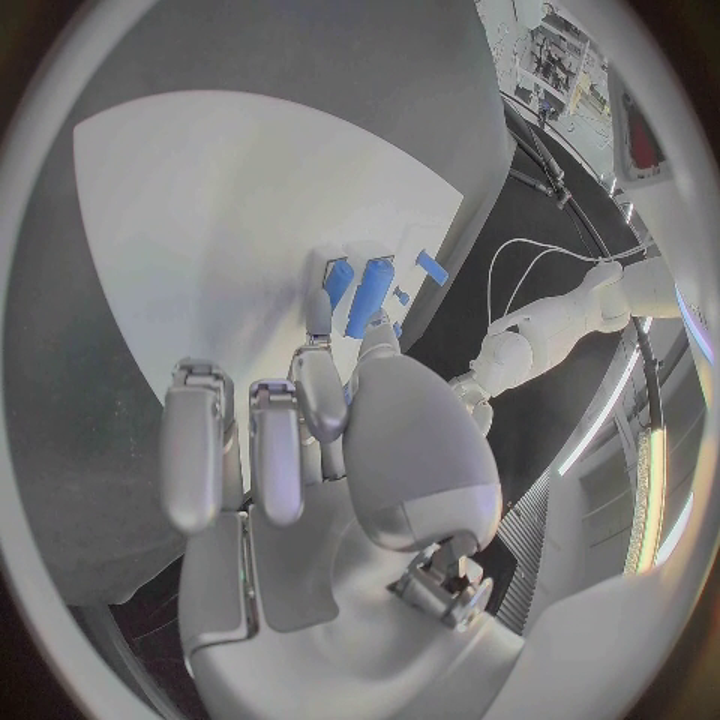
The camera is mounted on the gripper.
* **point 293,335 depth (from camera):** 15.6 cm.
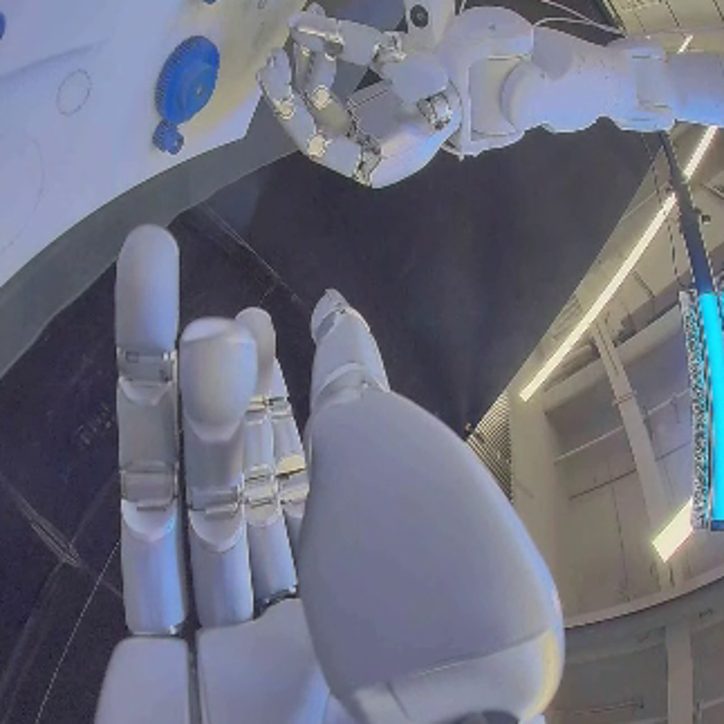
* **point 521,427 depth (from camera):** 205.1 cm.
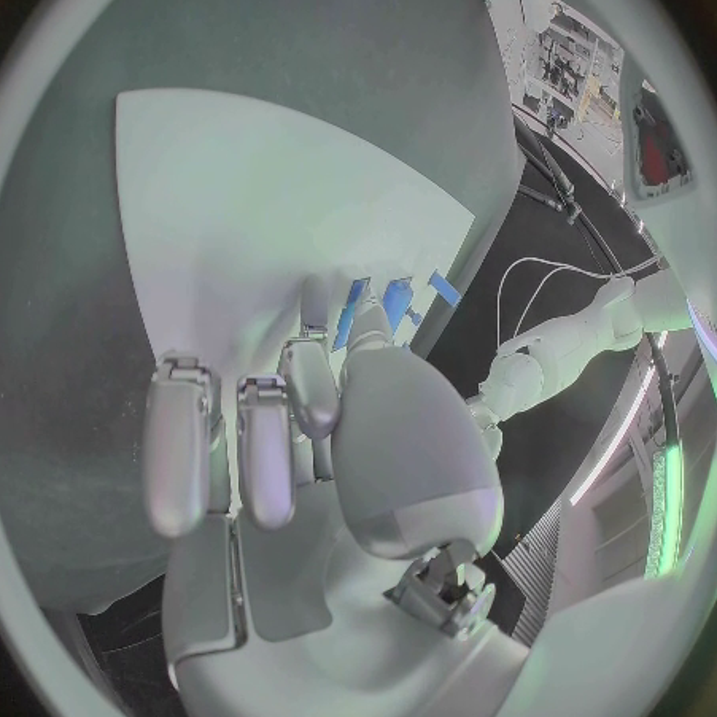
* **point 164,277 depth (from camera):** 5.8 cm.
